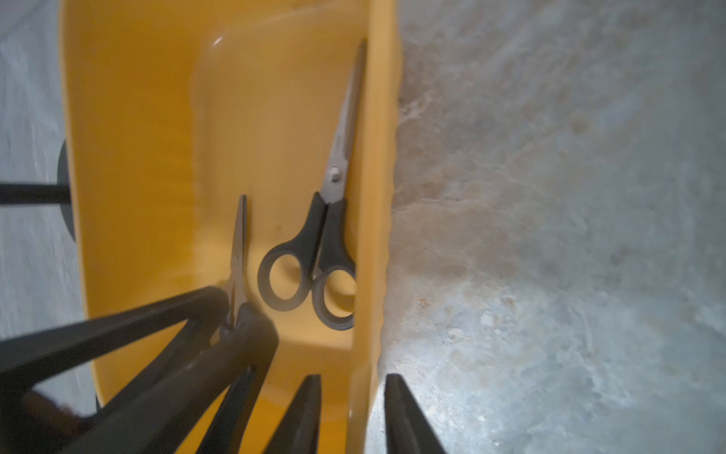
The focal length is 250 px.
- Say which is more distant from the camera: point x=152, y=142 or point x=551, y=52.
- My answer is point x=152, y=142.
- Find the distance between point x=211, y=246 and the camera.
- I'd say 19.7 centimeters.
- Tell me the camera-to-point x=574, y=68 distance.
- Depth: 10.1 centimeters.
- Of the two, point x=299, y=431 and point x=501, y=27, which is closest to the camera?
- The nearer one is point x=299, y=431.
